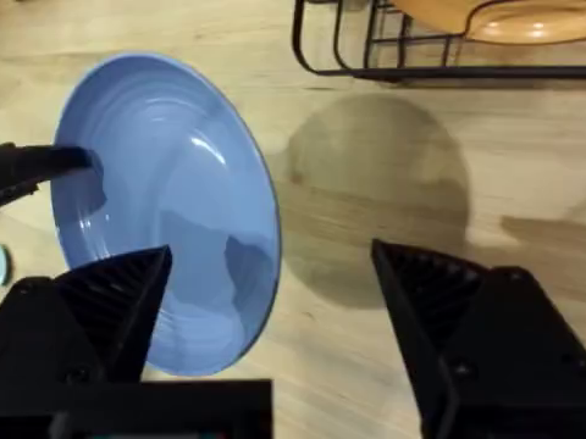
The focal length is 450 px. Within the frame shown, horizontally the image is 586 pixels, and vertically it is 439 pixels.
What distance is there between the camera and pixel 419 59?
1.189 ft

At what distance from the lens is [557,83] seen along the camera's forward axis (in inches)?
12.35

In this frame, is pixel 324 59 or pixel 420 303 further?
pixel 324 59

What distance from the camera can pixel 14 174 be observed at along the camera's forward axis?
23.8 cm

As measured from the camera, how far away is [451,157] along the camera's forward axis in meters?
0.352

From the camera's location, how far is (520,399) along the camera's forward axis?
0.449 ft

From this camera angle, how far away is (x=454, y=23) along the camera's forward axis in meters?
0.317

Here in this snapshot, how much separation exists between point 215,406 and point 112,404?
24mm

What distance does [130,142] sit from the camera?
0.256 m

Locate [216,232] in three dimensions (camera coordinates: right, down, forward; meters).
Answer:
(-0.041, 0.007, 0.237)

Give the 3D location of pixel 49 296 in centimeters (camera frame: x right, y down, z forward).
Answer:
(-7.6, 2.4, 13.6)

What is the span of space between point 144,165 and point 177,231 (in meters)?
0.044

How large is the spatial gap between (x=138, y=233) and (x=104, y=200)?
0.033m

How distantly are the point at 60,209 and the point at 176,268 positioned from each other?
9.0cm

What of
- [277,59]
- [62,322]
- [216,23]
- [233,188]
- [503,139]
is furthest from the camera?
[216,23]

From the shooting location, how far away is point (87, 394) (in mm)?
102

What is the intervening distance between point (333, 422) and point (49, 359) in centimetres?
35.3

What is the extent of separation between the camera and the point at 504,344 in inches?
6.12

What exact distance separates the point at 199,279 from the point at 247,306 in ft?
0.136

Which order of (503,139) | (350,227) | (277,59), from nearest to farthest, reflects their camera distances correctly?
(503,139)
(350,227)
(277,59)

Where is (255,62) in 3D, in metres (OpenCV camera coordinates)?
(-0.038, -0.160, 0.451)

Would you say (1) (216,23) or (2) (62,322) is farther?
(1) (216,23)
